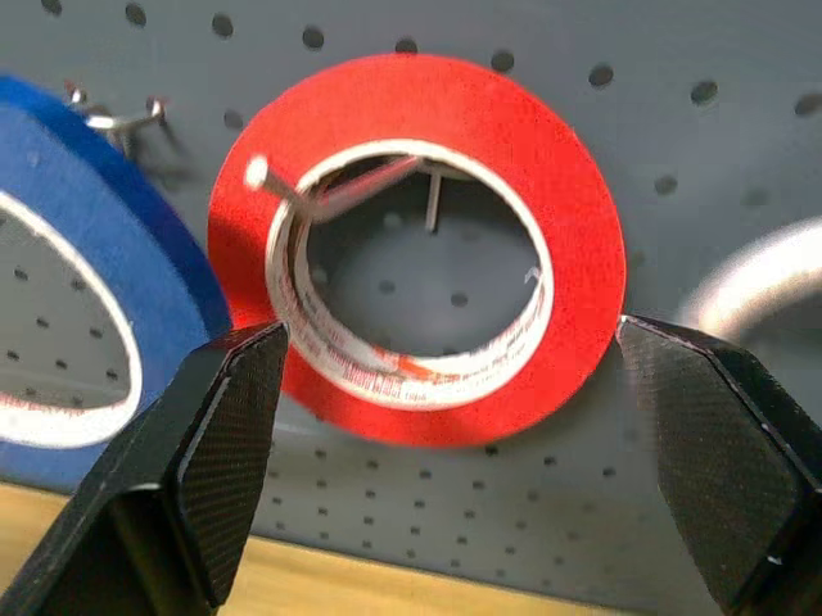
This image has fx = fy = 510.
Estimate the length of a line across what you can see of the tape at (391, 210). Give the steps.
True size ≈ 12.6 cm
Endpoints: (299, 84), (543, 417)
Size in pixels = √((543 − 299)² + (417 − 84)²) = 413 px
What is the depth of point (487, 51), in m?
0.133
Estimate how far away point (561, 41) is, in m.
0.129
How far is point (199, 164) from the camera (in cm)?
16.1
